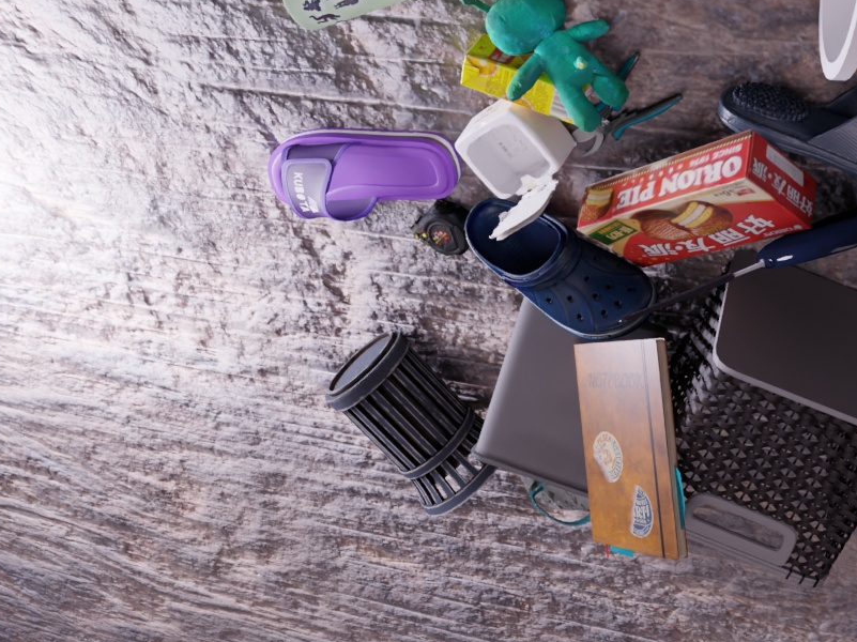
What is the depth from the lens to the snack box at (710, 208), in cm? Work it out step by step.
Edges: (577, 230), (811, 176)
Actual size parallel to the image plane: about 25.5 cm
Size in pixels = sqrt((811 - 577)^2 + (230 - 176)^2) = 240 px
Focal length: about 980 px
Distance from the camera = focal length * actual size / size in pixels = 980 * 25.5 / 240 = 104.1 cm
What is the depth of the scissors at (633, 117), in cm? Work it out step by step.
Edges: (640, 56), (570, 129)
Actual size parallel to the image plane: about 11.1 cm
Size in pixels = sqrt((640 - 570)^2 + (129 - 56)^2) = 101 px
Distance from the camera = focal length * actual size / size in pixels = 980 * 11.1 / 101 = 107.7 cm
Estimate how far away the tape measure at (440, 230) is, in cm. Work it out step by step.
Edges: (446, 198), (446, 255)
Actual size parallel to the image plane: about 7.1 cm
Size in pixels = 255 - 198 = 57 px
Distance from the camera = focal length * actual size / size in pixels = 980 * 7.1 / 57 = 122.1 cm
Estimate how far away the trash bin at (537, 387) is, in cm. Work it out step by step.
Edges: (529, 301), (529, 478)
Actual size parallel to the image plane: about 22.2 cm
Size in pixels = 478 - 301 = 177 px
Distance from the camera = focal length * actual size / size in pixels = 980 * 22.2 / 177 = 122.9 cm
